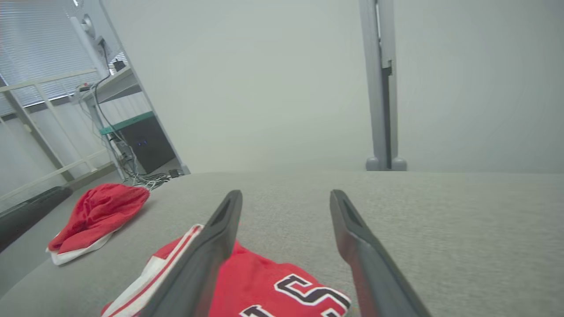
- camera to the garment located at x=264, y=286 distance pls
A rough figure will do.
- Maybe 17 cm.
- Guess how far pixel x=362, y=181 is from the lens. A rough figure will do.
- Close to 34 cm.
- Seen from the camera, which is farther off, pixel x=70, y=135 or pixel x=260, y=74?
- I'd go with pixel x=70, y=135.
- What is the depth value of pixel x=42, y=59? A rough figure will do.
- Approximately 210 cm.
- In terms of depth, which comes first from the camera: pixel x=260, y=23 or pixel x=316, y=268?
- Pixel x=316, y=268.
